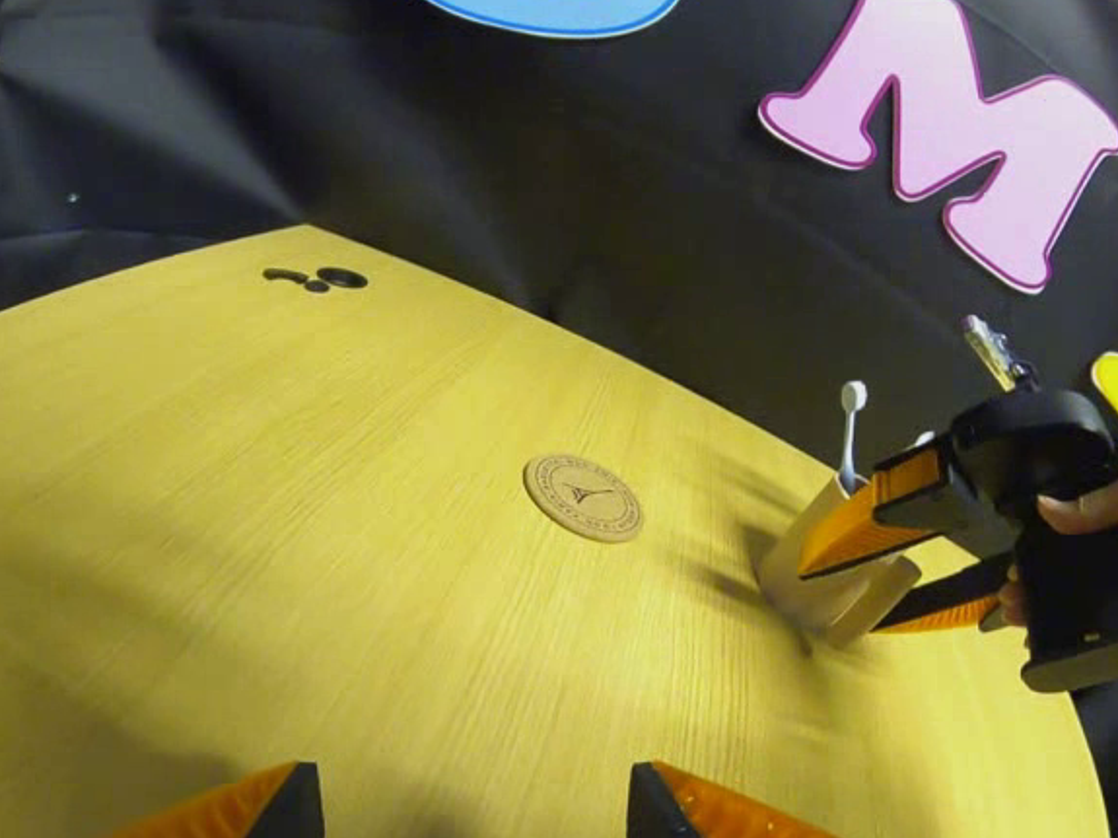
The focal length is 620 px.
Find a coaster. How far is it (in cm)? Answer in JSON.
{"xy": [584, 496], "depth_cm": 42.5}
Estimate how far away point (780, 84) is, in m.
0.398
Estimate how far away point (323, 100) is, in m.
0.536
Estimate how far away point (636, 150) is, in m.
0.504
